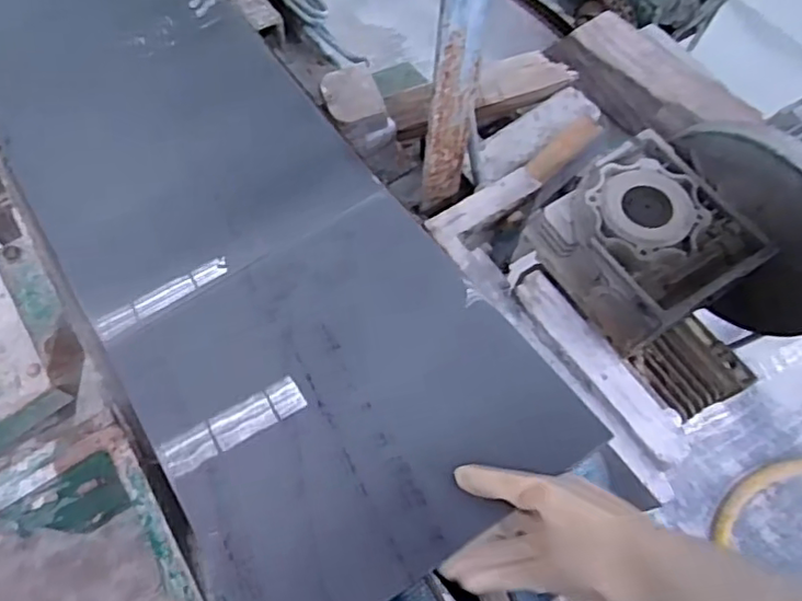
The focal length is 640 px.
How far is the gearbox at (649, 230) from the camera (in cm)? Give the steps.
Edges: (572, 304), (709, 186)
Actual size: about 15.6 cm
Size in pixels = sqrt((709 - 572)^2 + (304 - 186)^2) = 181 px
Depth = focal length * actual size / size in pixels = 640 * 15.6 / 181 = 55.2 cm
